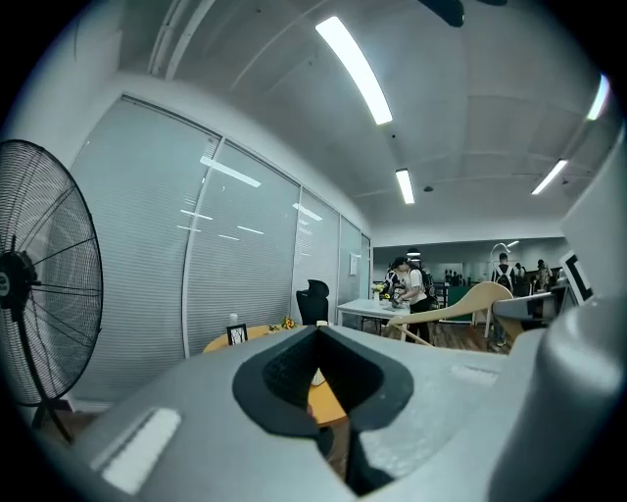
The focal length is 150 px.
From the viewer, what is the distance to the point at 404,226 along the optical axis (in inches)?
137.07

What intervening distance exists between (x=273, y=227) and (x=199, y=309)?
3.304 feet

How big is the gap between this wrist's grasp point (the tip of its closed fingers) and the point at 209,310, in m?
1.25

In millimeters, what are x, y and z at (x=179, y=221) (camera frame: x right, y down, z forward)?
(-957, -225, 834)

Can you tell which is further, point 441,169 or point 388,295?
point 441,169

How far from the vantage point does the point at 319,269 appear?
207.6 centimetres

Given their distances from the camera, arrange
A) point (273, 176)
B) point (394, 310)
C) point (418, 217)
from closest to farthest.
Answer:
point (273, 176), point (394, 310), point (418, 217)

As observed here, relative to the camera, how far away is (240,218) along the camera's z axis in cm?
122.0

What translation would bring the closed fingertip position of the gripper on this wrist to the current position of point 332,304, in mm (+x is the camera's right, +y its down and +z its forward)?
(299, 784, 2182)

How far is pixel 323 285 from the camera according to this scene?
4.791ft

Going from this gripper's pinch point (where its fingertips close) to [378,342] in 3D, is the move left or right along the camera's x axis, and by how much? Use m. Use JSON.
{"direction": "right", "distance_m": 0.028}

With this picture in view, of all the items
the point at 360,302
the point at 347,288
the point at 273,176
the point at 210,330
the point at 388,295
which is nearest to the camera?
the point at 210,330

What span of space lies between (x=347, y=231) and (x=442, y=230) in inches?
95.36

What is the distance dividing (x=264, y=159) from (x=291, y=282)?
4.592ft

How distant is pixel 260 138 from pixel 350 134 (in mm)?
1581

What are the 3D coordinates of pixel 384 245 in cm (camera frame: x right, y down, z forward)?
(192.7, -18.7, 378.2)

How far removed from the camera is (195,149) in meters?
0.88

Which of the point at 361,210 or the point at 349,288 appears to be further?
the point at 361,210

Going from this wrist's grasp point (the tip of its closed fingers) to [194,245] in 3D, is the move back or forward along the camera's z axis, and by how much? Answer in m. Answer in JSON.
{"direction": "forward", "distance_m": 0.809}

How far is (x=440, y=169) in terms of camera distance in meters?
2.38

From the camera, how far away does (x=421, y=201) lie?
10.474 ft

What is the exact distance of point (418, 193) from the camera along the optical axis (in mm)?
3216

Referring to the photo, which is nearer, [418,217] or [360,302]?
[360,302]

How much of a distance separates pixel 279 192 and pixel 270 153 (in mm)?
491

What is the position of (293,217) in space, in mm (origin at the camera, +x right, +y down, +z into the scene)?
(-239, -422, 1725)

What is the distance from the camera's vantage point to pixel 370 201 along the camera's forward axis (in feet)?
12.89

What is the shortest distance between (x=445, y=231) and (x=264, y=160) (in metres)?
3.95
